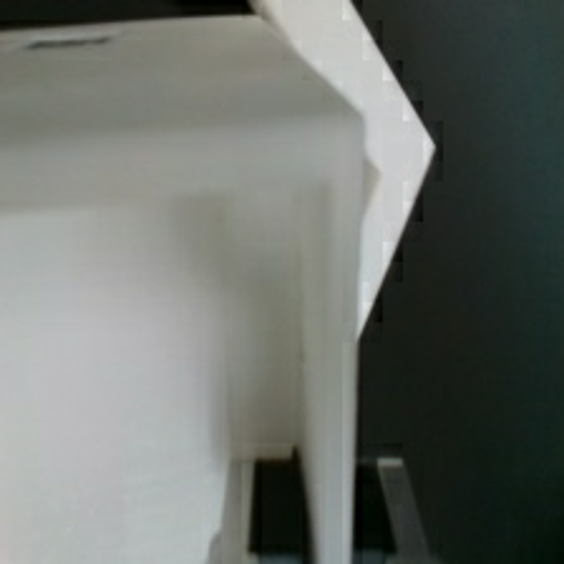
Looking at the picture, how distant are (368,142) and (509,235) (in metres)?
0.124

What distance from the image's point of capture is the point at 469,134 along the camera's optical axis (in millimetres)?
217

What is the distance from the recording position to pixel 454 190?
221mm

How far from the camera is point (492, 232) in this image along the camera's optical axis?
237 mm

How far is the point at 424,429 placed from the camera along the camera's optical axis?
25.2 cm

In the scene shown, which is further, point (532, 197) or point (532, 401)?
point (532, 401)

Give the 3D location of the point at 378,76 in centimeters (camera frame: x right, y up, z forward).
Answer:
(3.8, 4.7, 16.4)

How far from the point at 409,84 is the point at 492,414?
0.149m

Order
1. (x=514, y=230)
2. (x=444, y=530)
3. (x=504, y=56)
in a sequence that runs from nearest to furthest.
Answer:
1. (x=504, y=56)
2. (x=514, y=230)
3. (x=444, y=530)

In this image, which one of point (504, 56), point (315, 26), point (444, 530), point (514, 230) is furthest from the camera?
point (444, 530)

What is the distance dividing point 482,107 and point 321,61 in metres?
0.110

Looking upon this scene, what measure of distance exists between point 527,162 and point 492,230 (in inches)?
1.18

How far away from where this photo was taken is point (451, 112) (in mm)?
210

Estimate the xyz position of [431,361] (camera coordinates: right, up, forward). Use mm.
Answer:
(89, -29, 243)

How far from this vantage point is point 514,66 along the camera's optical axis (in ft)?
0.714

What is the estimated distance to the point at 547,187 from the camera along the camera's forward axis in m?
0.244

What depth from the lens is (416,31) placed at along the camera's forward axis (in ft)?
0.638

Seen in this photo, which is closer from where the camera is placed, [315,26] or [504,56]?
[315,26]

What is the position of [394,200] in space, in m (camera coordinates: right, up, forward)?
(0.049, 0.020, 0.180)

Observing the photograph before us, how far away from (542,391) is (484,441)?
0.163 ft

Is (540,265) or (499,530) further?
(499,530)

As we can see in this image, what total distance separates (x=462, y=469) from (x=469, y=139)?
0.129 m

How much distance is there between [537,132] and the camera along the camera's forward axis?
0.232m
